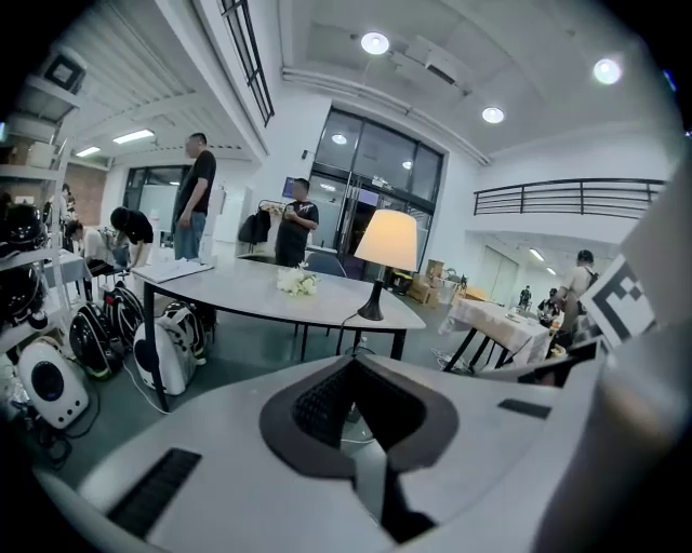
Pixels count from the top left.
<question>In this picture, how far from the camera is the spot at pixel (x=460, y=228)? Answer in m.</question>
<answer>4.10 m.</answer>
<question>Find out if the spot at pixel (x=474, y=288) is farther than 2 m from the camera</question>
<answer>Yep.</answer>
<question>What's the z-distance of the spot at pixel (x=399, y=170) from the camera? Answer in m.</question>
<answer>3.76 m.</answer>
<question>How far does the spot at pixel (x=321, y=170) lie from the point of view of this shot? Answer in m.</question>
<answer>3.39 m.</answer>
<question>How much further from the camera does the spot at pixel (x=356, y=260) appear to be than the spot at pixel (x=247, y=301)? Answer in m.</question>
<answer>3.58 m.</answer>
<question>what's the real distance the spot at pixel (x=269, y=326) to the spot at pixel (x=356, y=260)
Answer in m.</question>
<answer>2.84 m.</answer>
